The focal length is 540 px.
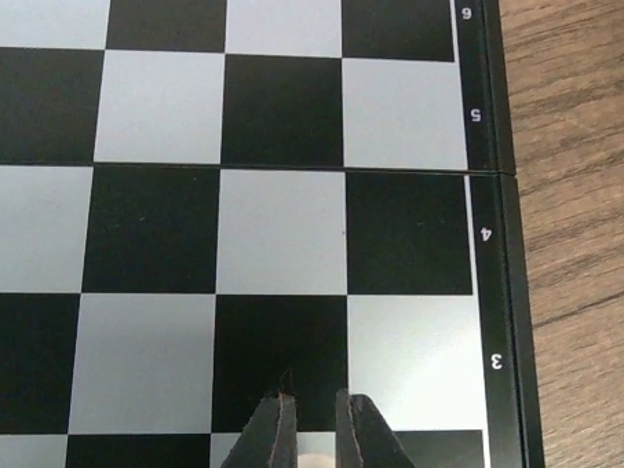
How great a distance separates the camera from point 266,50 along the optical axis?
0.145m

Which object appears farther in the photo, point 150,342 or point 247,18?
point 247,18

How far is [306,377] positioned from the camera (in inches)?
4.95

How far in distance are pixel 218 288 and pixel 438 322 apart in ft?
0.177

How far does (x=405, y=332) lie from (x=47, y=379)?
83mm

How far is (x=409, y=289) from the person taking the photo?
0.435ft

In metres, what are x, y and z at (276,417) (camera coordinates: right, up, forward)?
(-0.005, -0.028, 0.082)

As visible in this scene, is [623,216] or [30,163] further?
[623,216]

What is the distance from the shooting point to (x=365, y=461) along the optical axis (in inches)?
2.64

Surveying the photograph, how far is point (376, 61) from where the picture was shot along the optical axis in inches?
5.79

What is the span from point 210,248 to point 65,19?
0.075m

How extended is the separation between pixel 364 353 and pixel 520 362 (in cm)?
3.8

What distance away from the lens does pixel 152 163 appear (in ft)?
0.445

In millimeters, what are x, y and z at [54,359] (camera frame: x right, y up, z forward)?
(-59, -29, 123)

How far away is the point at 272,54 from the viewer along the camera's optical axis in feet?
0.477

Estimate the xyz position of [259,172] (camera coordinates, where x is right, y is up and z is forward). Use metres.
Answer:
(-0.013, 0.016, 0.137)

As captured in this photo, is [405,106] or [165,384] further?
[405,106]

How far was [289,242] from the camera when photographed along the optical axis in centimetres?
13.3

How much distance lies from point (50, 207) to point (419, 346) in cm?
9.6

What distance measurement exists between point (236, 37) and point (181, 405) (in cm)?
9.5

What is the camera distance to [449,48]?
15.0cm
